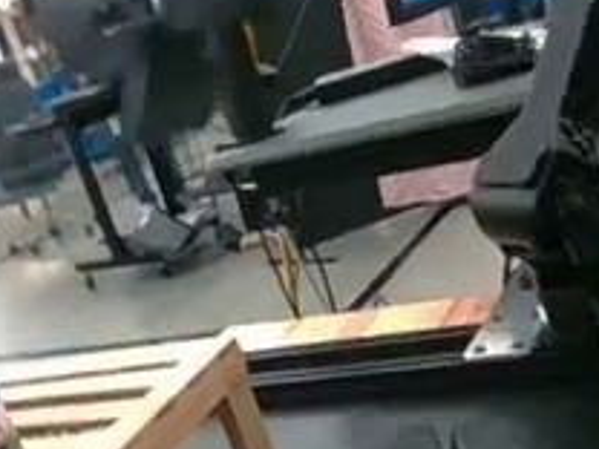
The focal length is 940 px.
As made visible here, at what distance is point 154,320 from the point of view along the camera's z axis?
147.12 inches

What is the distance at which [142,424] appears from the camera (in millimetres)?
356

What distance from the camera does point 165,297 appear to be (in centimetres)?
401.2

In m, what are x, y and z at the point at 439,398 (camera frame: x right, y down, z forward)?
(0.103, 0.128, 0.670)

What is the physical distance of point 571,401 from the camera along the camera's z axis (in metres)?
0.603

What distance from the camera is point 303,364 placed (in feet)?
2.572

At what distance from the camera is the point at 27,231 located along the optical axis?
5.429 metres

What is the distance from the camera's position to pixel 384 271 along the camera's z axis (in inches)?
132.69

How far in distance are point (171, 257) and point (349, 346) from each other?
12.552 feet

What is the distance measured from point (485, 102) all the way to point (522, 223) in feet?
1.278

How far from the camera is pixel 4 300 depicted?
16.011 feet

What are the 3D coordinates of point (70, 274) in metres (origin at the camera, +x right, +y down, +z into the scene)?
(-1.193, 0.276, 4.980)

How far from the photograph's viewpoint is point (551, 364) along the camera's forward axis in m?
0.644

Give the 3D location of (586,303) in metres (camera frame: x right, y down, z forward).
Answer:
(0.195, 0.054, 0.621)
